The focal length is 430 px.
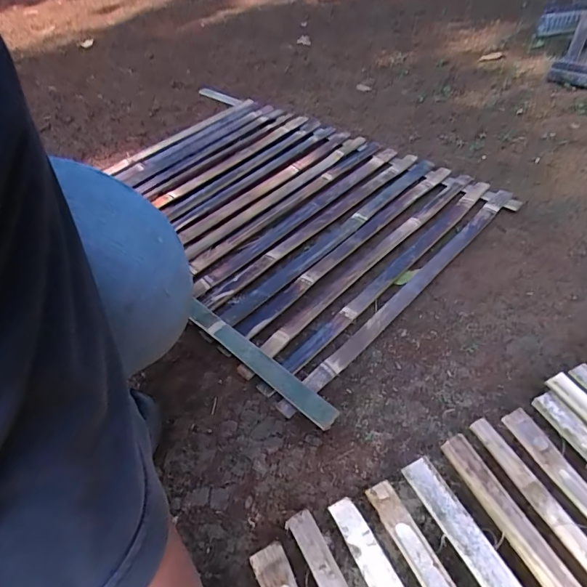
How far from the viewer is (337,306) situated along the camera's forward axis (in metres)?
0.71

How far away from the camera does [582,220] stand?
0.83 meters

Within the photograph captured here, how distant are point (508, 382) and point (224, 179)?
74.6cm

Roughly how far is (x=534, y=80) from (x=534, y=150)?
1.283ft

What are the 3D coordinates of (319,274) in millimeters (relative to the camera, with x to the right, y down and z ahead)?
(45, -32, 748)

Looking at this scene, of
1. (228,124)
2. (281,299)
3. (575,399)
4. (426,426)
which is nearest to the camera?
(575,399)

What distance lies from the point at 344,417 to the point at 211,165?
78.1 centimetres

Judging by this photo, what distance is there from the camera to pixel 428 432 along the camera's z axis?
0.56 meters

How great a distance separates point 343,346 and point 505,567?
0.33 metres

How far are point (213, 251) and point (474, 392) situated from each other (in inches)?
20.15

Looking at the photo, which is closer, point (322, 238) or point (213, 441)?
point (213, 441)

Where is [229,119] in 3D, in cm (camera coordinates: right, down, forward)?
(-18.8, -51.5, 127.2)

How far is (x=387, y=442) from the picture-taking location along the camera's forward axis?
1.830 feet

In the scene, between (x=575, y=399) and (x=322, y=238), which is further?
(x=322, y=238)

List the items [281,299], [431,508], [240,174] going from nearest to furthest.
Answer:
[431,508]
[281,299]
[240,174]

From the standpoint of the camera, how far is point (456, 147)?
3.442 ft

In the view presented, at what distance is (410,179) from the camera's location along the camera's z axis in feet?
3.07

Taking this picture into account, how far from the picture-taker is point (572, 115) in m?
1.10

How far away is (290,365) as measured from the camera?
2.126 feet

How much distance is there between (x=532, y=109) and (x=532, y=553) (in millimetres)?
1108

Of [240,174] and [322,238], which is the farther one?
[240,174]

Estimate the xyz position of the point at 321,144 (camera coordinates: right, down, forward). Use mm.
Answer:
(72, -382, 1100)

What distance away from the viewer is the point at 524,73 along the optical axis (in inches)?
49.03
